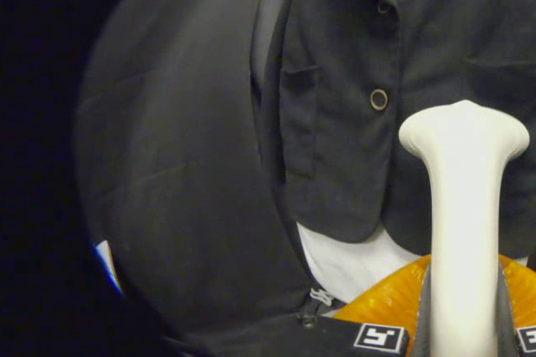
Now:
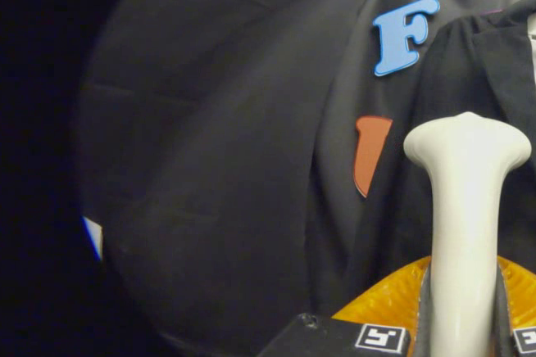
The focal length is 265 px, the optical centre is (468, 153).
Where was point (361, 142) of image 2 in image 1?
hidden
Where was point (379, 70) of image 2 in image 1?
out of view
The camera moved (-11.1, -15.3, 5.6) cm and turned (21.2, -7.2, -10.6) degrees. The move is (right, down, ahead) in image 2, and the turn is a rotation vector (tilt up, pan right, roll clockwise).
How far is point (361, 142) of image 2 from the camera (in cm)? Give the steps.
Same point in image 1: hidden, so can't triangulate
Estimated depth ≈ 76.1 cm
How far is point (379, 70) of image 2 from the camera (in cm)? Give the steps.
Same point in image 1: out of view, so can't triangulate
Estimated depth ≈ 78.1 cm
